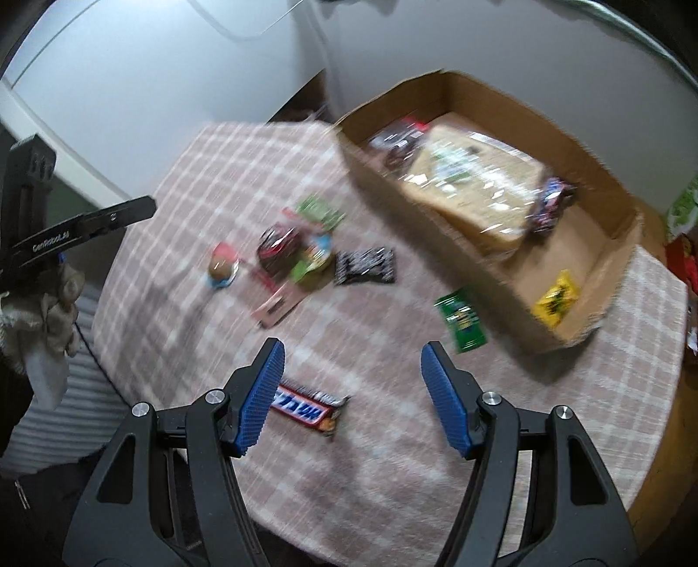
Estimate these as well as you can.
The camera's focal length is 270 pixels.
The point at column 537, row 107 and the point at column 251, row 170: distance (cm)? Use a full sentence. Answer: The actual distance between the point at column 537, row 107 and the point at column 251, row 170 is close to 62.9cm.
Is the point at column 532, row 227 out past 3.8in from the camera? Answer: yes
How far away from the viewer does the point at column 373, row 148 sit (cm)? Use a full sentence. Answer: The point at column 373, row 148 has a depth from the camera of 24.5cm.
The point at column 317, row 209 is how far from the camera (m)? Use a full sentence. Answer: Seen from the camera, the point at column 317, row 209 lies at a depth of 0.259m.
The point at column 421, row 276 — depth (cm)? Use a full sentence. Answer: From where the picture was taken, the point at column 421, row 276 is about 21.6cm away.
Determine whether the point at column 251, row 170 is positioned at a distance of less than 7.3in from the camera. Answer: no
